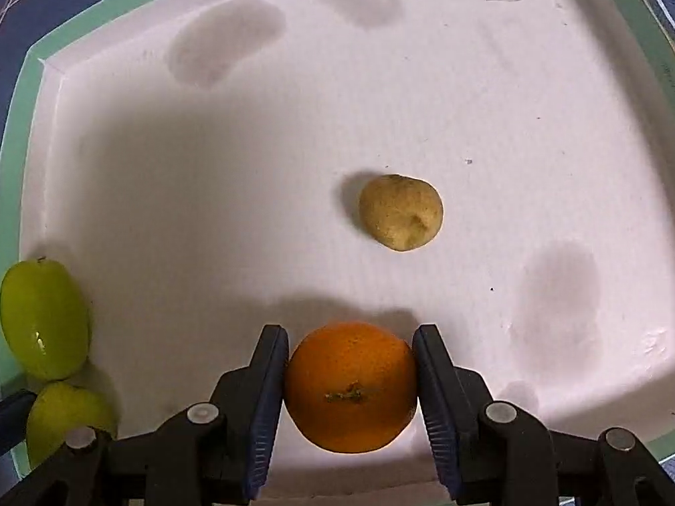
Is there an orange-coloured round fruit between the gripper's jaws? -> Yes, a round orange fruit is positioned between the jaws.
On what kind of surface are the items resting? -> A white tray-like surface with green edges.
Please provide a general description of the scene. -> A black two-jawed gripper is positioned around an orange over a white surface with a green border. A small yellow-brown, roundish item lies near the centre, and two yellow-green fruits are at the left edge. Several greyish stains are visible on the white surface.
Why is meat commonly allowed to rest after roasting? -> Resting allows the meat to retain more of its juices when it is carved.
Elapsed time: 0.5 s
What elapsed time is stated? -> The stated elapsed time is 0.5 s.
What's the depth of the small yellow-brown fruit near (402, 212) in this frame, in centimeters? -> 11.8 centimeters.
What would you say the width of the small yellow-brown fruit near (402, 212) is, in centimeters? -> 2.7 centimeters.
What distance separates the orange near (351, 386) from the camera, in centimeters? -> 10.0 centimeters.
